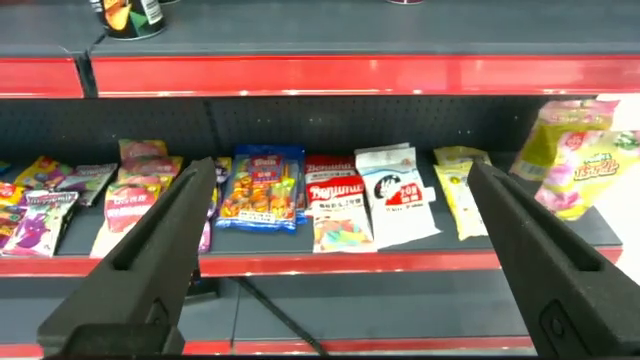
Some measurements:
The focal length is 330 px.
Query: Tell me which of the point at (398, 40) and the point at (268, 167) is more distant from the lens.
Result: It's the point at (268, 167).
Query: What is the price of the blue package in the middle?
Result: I can't tell its price from the photo.
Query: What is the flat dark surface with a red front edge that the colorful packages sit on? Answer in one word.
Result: Shelf
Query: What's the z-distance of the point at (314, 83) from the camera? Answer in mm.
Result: About 338 mm.
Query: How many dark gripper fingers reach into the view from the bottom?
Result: Two fingers
